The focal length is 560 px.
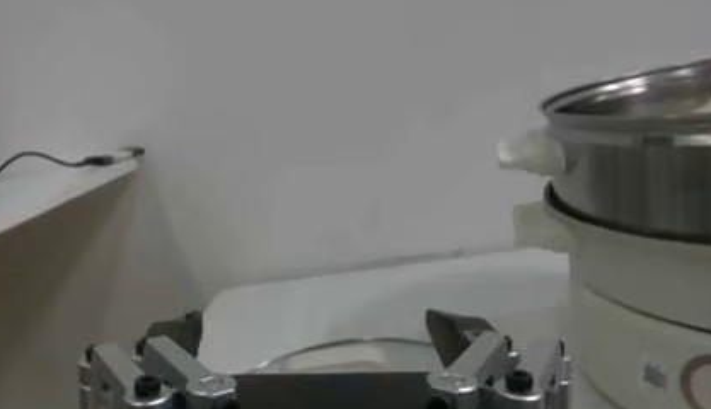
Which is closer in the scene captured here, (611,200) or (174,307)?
(611,200)

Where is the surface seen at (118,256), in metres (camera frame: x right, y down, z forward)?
(-0.358, 0.079, 0.811)

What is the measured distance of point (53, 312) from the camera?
0.840 meters

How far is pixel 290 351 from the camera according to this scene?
59.2cm

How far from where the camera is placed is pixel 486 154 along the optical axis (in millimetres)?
754

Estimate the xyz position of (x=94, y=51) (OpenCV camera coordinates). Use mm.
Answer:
(-365, -213, 739)

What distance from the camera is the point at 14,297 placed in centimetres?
83.6

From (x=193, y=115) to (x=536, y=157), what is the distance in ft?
1.611

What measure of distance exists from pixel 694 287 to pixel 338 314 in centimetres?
39.1

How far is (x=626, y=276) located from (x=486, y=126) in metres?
0.390

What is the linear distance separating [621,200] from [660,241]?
34 millimetres

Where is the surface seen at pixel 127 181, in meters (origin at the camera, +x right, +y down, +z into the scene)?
(-0.333, -0.033, 0.782)

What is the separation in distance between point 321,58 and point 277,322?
341 mm

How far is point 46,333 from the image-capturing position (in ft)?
2.785

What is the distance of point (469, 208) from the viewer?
77.4cm

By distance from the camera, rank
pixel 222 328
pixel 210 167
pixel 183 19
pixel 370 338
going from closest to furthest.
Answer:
pixel 370 338, pixel 222 328, pixel 183 19, pixel 210 167

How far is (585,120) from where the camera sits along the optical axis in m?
0.371

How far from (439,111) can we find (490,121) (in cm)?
6.6

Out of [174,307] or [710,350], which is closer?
[710,350]

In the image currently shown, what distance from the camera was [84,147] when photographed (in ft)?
2.534

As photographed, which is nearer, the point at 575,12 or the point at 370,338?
the point at 370,338

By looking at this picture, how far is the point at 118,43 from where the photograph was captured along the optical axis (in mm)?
735

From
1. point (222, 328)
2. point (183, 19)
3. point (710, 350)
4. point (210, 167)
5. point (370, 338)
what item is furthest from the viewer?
point (210, 167)
